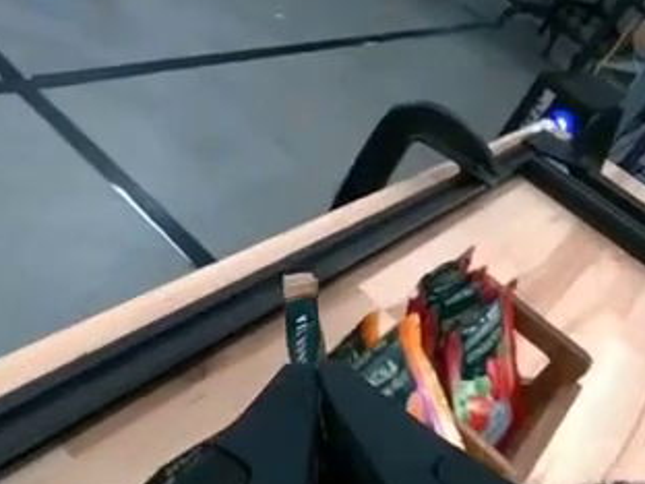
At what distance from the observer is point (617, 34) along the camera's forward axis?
4.200 meters

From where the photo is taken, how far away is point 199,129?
7.040 feet

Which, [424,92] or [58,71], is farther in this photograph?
[424,92]

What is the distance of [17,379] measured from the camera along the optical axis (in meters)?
0.240

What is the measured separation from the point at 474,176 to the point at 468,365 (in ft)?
0.911

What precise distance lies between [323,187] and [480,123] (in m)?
1.311

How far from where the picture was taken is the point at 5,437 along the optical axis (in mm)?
214

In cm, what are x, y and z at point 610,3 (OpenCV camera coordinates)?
(174.2, -145.0, 434.4)

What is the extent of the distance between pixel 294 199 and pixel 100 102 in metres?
0.665

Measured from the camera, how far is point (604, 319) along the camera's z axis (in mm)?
489

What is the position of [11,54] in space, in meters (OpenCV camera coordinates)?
(-0.966, -0.581, 2.019)

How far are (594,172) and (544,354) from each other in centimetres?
36.5

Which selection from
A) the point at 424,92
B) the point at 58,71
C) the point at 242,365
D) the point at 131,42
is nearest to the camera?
the point at 242,365

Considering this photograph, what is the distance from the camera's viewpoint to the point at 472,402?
28.9cm

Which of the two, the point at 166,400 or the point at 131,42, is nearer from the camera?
the point at 166,400

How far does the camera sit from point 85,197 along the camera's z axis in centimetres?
164.9

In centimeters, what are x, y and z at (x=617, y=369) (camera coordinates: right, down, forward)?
(18.8, 8.2, 44.5)

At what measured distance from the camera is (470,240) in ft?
1.633

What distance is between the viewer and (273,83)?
2637 mm

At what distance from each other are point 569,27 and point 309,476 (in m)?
4.939

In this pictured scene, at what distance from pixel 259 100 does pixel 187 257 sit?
1.013 m

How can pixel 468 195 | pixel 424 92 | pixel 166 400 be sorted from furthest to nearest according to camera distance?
pixel 424 92, pixel 468 195, pixel 166 400

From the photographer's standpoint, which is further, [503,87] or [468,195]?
[503,87]
